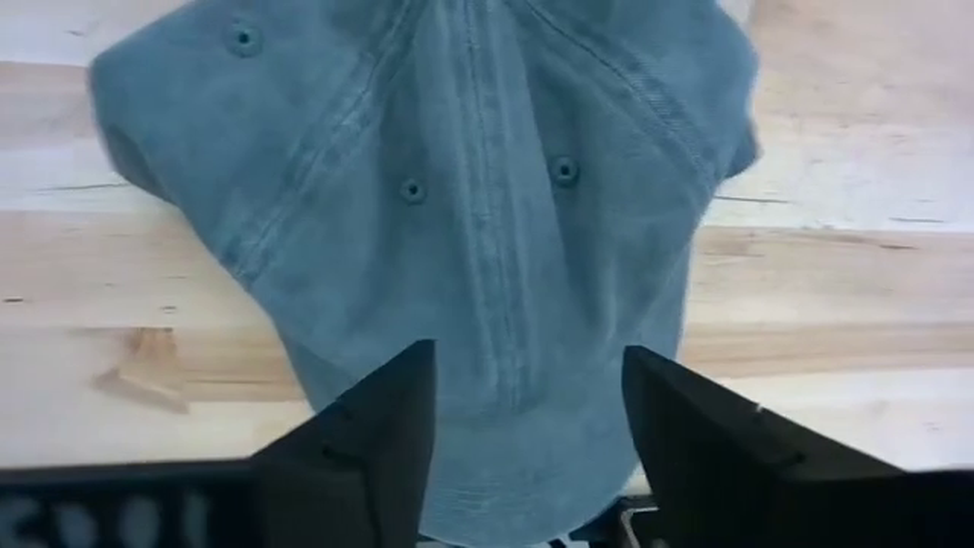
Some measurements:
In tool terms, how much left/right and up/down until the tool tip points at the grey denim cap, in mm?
35 left, then 25 up
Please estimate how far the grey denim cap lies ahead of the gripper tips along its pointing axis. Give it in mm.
59
